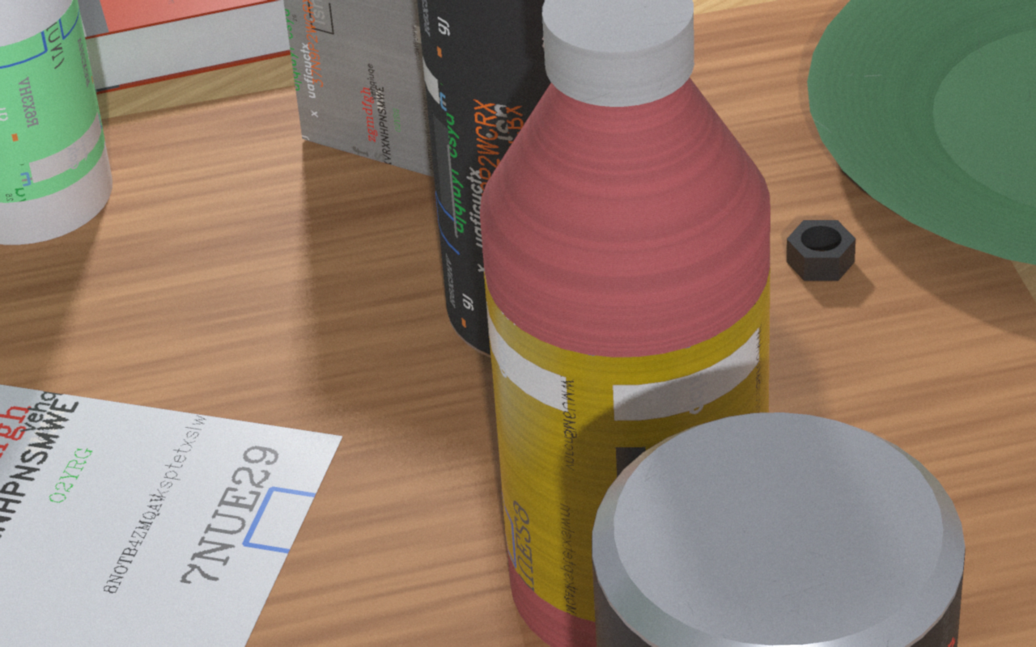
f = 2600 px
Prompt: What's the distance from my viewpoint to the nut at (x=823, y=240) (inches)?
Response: 27.8

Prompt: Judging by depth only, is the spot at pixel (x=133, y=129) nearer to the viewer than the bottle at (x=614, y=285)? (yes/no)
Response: No

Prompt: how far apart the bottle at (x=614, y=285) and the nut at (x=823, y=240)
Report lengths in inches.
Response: 7.6

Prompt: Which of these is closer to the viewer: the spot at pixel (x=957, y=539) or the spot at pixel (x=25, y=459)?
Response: spot at pixel (x=957, y=539)

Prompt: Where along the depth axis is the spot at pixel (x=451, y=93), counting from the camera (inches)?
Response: 24.6

